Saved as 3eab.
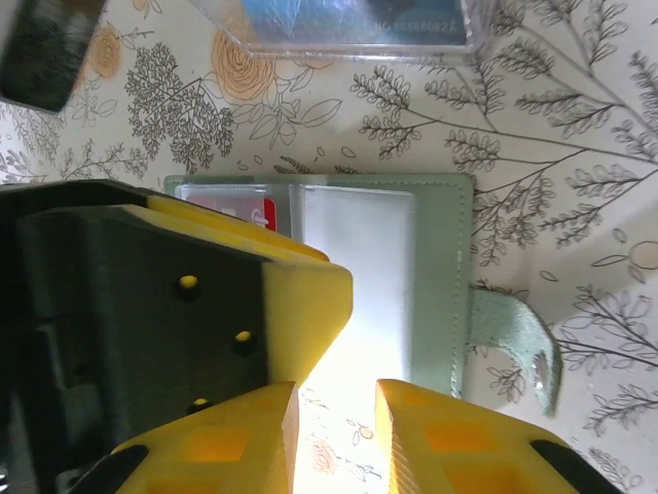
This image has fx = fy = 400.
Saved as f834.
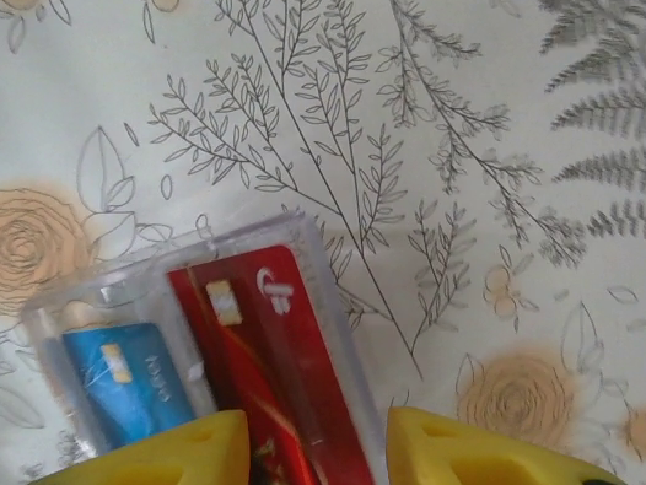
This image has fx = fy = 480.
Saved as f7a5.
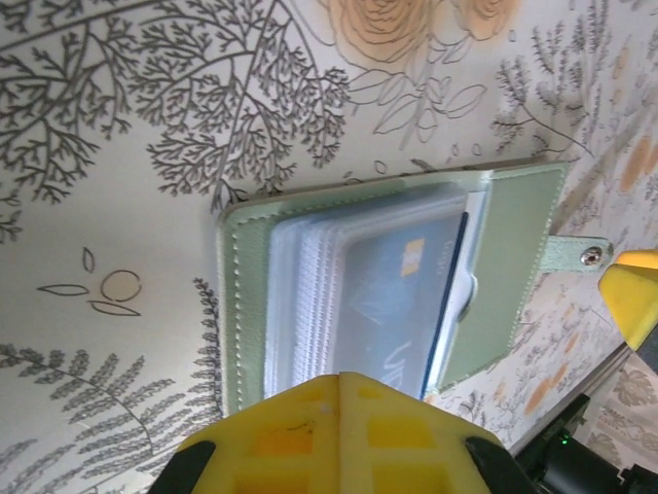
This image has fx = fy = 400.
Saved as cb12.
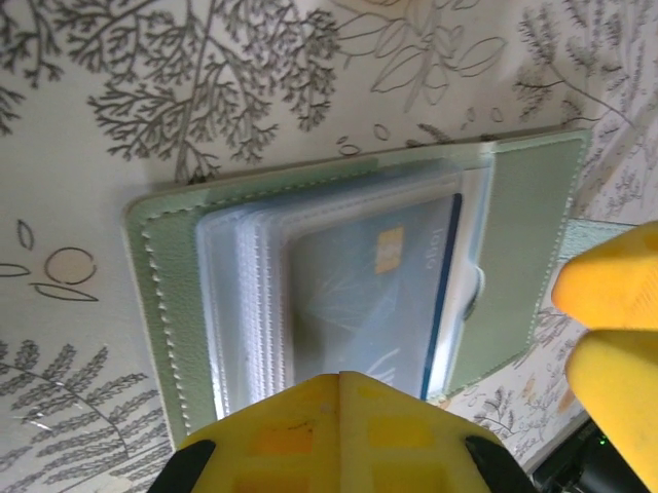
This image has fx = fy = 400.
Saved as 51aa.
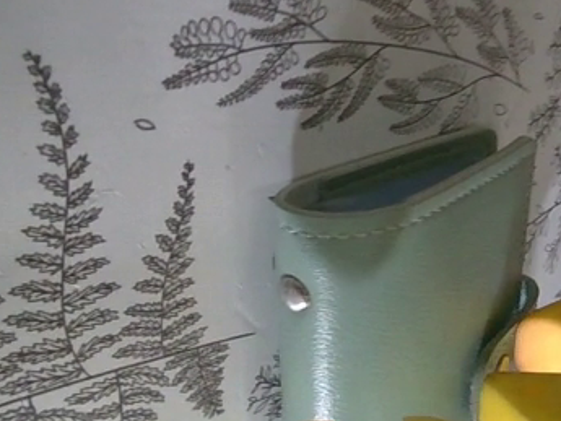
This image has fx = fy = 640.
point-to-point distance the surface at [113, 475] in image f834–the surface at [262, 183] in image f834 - 4 inches.
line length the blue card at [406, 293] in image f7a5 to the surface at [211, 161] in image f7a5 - 3 inches.
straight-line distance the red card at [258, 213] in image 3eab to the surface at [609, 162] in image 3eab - 5 inches.
